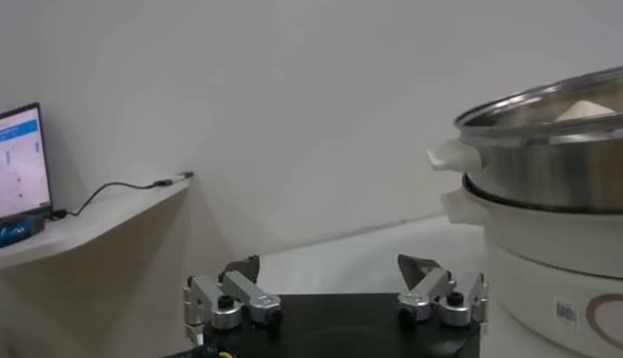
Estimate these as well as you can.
What's the z-distance of pixel (565,326) from the camera?
(a) 296 mm
(b) 148 mm
(a) 296 mm
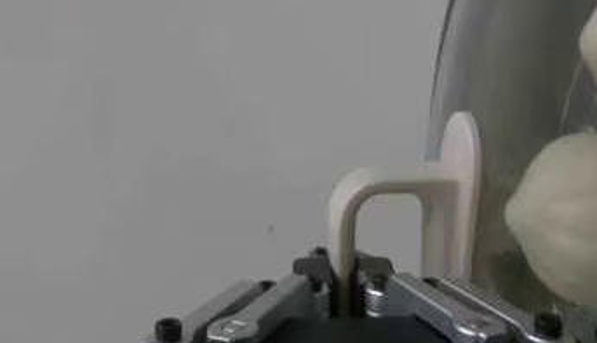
What's the z-distance of pixel (2,25) from the camera?
(a) 301 mm
(b) 504 mm
(b) 504 mm
